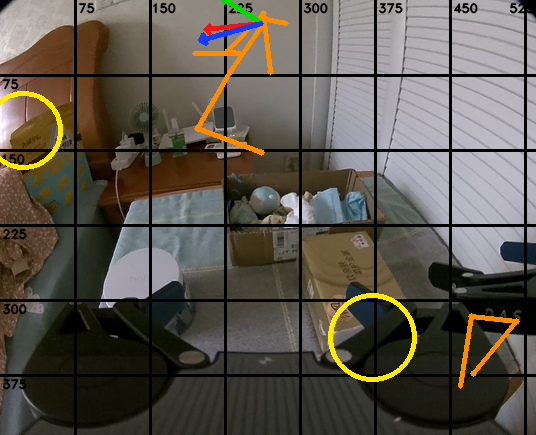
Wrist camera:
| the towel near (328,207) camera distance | 14 inches. |
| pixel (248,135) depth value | 35 inches. |
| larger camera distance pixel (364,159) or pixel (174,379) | Pixel (364,159). |
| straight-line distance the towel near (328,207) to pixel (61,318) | 14 inches. |
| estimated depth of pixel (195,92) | 32 inches. |
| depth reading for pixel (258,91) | 34 inches. |
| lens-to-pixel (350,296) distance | 5 inches. |
